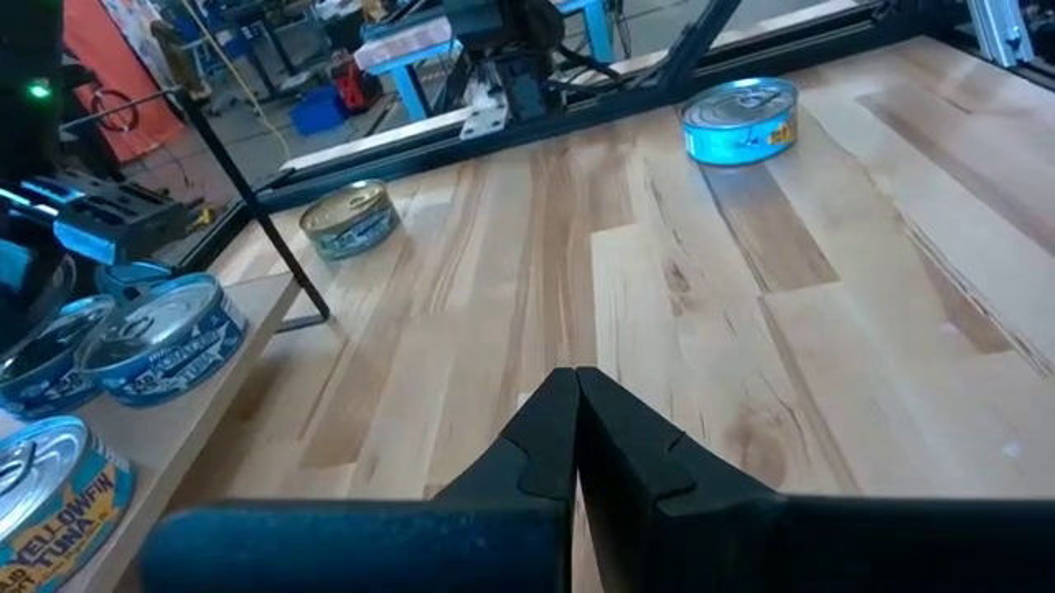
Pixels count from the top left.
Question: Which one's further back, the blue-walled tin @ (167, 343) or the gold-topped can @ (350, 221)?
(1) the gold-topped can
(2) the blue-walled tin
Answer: (1)

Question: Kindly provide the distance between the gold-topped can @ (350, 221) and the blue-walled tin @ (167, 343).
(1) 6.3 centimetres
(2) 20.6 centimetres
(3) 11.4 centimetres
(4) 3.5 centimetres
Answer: (2)

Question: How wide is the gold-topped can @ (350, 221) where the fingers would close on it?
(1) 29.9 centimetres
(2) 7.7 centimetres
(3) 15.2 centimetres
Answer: (2)

